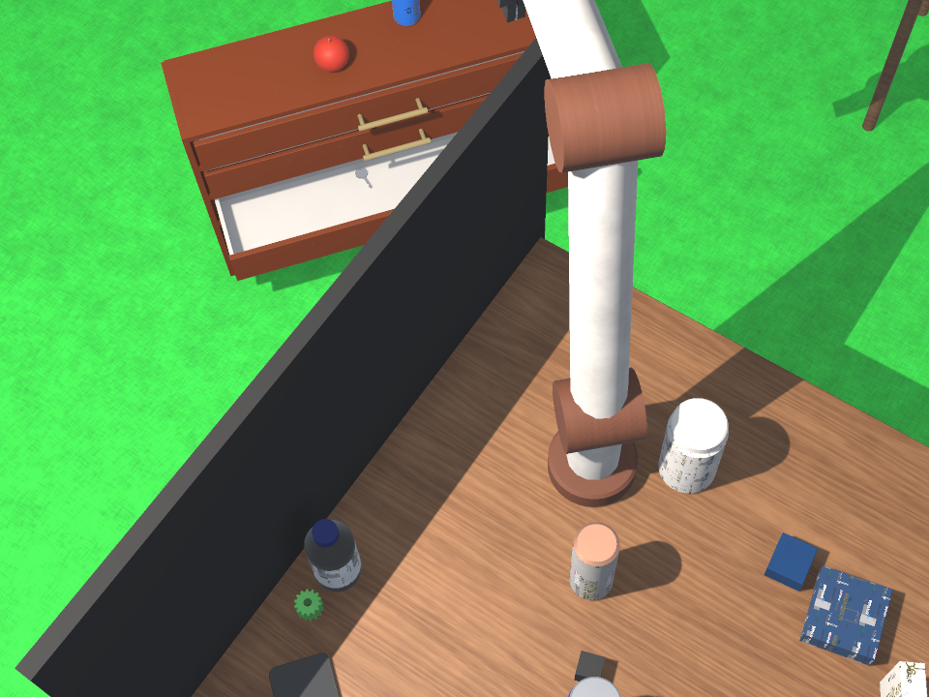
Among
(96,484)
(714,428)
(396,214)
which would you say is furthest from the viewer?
(96,484)

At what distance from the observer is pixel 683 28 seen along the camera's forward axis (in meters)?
3.216

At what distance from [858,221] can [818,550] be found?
146.3cm

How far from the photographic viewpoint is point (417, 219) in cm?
145.1

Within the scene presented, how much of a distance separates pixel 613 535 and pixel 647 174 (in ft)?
5.350

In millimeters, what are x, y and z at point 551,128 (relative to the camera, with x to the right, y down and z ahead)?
(80, -203, 1235)

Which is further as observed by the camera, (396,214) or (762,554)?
(762,554)

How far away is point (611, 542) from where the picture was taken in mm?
1520

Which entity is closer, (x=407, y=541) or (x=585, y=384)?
(x=585, y=384)

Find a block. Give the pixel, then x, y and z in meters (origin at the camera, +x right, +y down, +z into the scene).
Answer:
(791, 561), at (0.393, 0.257, 1.613)

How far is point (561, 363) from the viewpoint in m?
1.781

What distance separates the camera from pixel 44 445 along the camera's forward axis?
9.027 ft

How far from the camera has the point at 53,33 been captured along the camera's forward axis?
327.4 cm

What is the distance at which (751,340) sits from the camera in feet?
9.225

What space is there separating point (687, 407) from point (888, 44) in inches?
75.33

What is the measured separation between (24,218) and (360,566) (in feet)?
5.646

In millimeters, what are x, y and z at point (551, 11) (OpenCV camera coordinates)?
(82, -320, 1273)

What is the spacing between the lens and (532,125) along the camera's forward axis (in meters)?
1.617

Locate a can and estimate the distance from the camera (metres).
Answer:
(593,560), 1.511 metres
